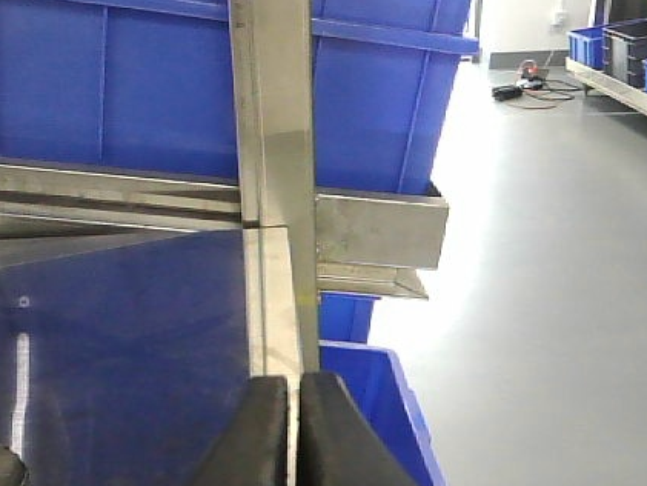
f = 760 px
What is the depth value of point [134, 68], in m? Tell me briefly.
Somewhere near 0.68 metres.
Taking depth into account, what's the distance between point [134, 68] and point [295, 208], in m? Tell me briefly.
Around 0.20 metres.
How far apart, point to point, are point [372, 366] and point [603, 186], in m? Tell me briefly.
The distance is about 2.14 metres.
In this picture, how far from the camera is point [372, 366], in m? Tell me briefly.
The depth is 1.29 metres.
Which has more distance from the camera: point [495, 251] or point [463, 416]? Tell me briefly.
Point [495, 251] is further.
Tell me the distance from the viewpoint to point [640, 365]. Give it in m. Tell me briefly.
Approximately 1.98 metres.
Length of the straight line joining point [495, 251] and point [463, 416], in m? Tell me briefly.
Close to 0.93 metres.
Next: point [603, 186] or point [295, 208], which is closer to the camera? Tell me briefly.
The nearer one is point [295, 208].
